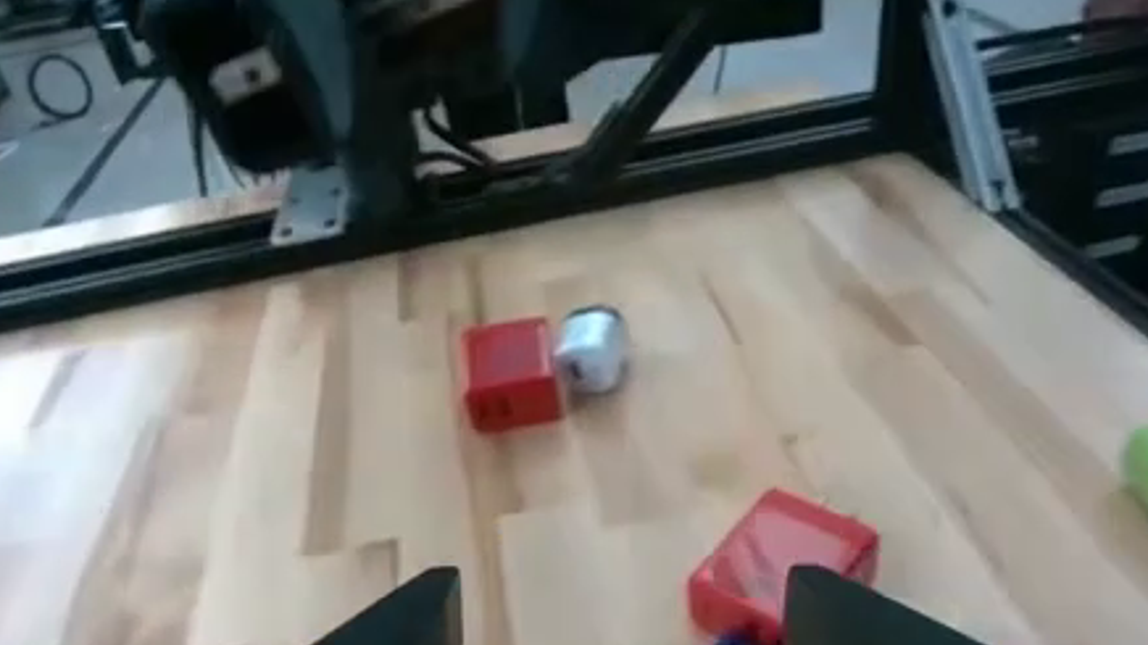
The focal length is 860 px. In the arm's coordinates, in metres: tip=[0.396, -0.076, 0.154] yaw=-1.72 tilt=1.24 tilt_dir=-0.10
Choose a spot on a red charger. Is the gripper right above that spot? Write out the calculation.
Red charger: pixel (788, 533)
Where the gripper would land: below the picture
Error right in the picture ≈ 0.054 m
Error up in the picture ≈ 0.145 m
Picture right, in the arm's axes = (cos(yaw), sin(yaw)) = (cos(-1.72), sin(-1.72)) = (-0.149, -0.989)
Picture up, in the arm's axes = (-sin(yaw), cos(yaw)) = (0.989, -0.149)
Move = error right × picture right + error up × picture up = 0.054 × (-0.149, -0.989) + 0.145 × (0.989, -0.149) = (0.135, -0.075) m
Target = tip + move = (0.396, -0.076) + (0.135, -0.075) = (0.531, -0.151) m
Length of the move = √(0.135² + (-0.075)²) = 0.154 m
Lined up (within 0.02 m)? 0.154 ≥ 0.02, so no
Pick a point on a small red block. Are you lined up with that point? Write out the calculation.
Small red block: pixel (512, 396)
Where the gripper would land: below the picture
Error right in the picture ≈ -0.051 m
Error up in the picture ≈ 0.260 m
Picture right, in the arm's axes = (cos(yaw), sin(yaw)) = (cos(-1.72), sin(-1.72)) = (-0.149, -0.989)
Picture up, in the arm's axes = (-sin(yaw), cos(yaw)) = (0.989, -0.149)
Move = error right × picture right + error up × picture up = -0.051 × (-0.149, -0.989) + 0.260 × (0.989, -0.149) = (0.265, 0.012) m
Target = tip + move = (0.396, -0.076) + (0.265, 0.012) = (0.661, -0.064) m
Length of the move = √(0.265² + 0.012²) = 0.265 m
Lined up (within 0.02 m)? 0.265 ≥ 0.02, so no
